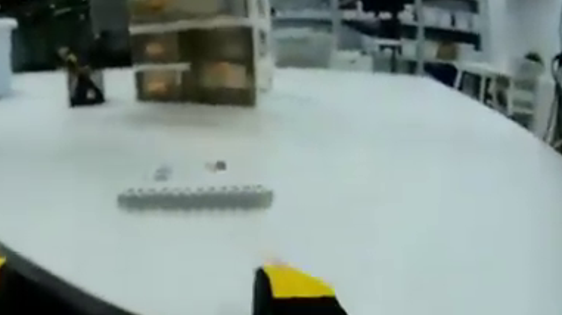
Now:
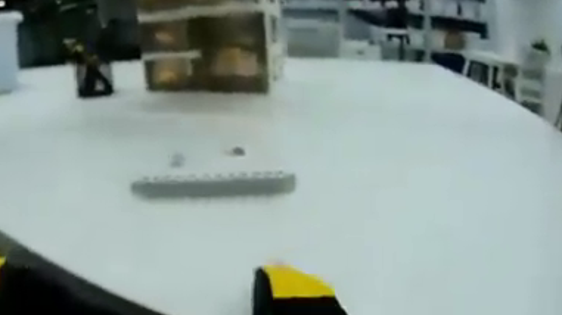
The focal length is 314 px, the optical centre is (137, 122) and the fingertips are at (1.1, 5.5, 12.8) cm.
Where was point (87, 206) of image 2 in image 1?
[77, 217]
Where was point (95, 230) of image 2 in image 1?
[85, 240]
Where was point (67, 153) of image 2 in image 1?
[58, 163]
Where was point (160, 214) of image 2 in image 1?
[146, 226]
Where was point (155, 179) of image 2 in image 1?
[140, 191]
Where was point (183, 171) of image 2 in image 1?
[168, 184]
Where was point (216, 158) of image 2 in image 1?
[200, 171]
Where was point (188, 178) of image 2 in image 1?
[172, 192]
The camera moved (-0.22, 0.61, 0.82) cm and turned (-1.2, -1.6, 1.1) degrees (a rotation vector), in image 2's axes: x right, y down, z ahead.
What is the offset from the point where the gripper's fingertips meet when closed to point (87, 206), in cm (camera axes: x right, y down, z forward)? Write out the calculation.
In image 1: (77, 217)
Lens distortion: small
With the camera's turn undone = (77, 217) rotated by (1.2, 1.6, -1.1) degrees = (88, 210)
Disparity in y = 210 − 206 = 4 px, too small to triangulate
Estimated depth ≈ 21.0 cm
Right of the camera ≈ -3.5 cm
Down from the camera ≈ 5.9 cm
From the fingertips = (right, down, depth) − fingertips = (-3.5, 5.9, 21.0) − (1.1, 5.5, 12.8) = (-4.6, 0.4, 8.2) cm
Between the fingers? no
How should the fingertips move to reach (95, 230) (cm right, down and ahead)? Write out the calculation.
In image 1: (85, 240)
Lens distortion: small
With the camera's turn undone = (85, 240) rotated by (1.2, 1.6, -1.1) degrees = (97, 233)
Disparity in y = 233 − 230 = 3 px, too small to triangulate
Estimated depth ≈ 18.0 cm
Right of the camera ≈ -2.6 cm
Down from the camera ≈ 6.5 cm
From the fingertips = (right, down, depth) − fingertips = (-2.6, 6.5, 18.0) − (1.1, 5.5, 12.8) = (-3.7, 1.0, 5.2) cm
Between the fingers? no
